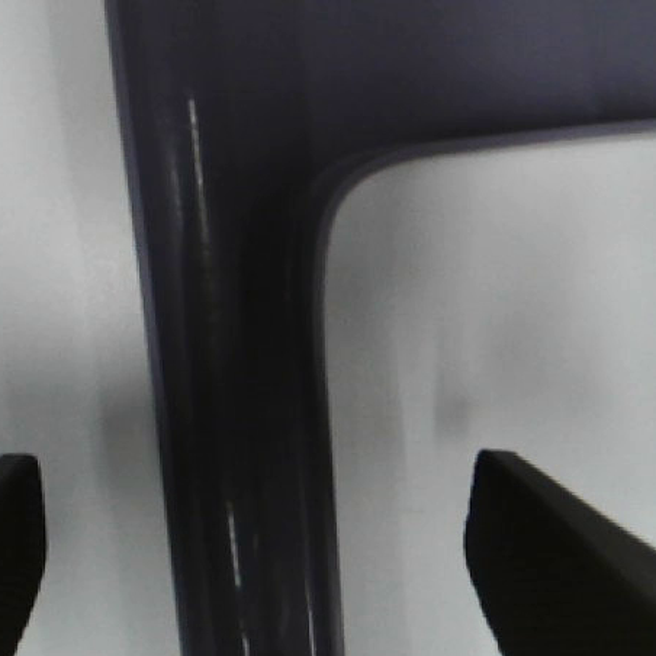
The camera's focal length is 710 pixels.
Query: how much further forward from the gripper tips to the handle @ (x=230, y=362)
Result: 2 cm.
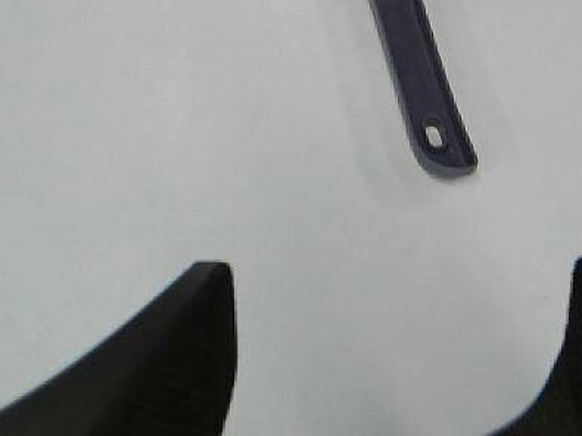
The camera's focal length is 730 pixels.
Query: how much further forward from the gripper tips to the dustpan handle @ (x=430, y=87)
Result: 30 cm.
